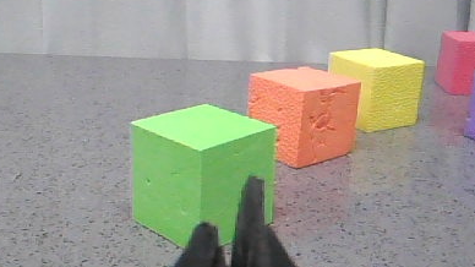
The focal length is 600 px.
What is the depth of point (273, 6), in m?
0.775
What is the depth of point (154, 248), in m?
0.330
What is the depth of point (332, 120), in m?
0.452
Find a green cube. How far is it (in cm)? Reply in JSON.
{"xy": [196, 154], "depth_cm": 30.6}
